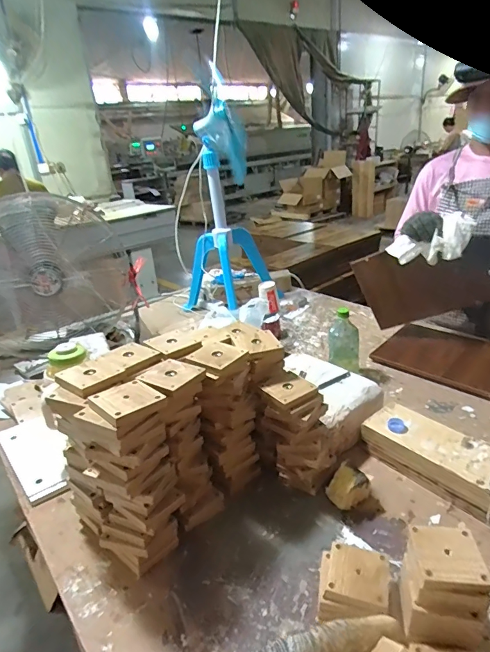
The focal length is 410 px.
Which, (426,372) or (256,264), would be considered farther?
(256,264)

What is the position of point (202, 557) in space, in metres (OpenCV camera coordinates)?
(-0.070, 0.383, 0.683)

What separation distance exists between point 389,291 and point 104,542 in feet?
3.097

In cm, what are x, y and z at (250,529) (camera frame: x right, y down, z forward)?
(1.0, 36.3, 73.5)

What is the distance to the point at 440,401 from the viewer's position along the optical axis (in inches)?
39.94

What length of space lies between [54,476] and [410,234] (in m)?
1.023

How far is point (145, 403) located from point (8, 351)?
1031 millimetres

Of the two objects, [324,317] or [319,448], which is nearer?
[319,448]

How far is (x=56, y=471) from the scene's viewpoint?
0.845 metres

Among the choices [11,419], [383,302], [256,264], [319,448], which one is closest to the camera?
[319,448]

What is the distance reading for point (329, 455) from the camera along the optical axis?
79.7 cm

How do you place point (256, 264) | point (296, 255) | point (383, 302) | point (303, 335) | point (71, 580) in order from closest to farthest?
point (71, 580) < point (383, 302) < point (303, 335) < point (256, 264) < point (296, 255)

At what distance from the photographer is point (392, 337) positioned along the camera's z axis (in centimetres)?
127.3

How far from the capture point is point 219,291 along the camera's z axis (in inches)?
65.72

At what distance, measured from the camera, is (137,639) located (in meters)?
0.565

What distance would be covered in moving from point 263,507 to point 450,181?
1.051 meters

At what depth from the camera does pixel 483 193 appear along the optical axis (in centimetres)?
115.3

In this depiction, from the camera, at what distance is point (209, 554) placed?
690mm

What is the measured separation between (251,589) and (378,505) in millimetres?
274

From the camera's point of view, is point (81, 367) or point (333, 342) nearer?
point (81, 367)

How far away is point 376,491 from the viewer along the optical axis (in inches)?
31.46

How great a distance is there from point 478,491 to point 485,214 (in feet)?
2.585

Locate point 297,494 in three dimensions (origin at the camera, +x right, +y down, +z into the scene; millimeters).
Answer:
(103, 329, 804)
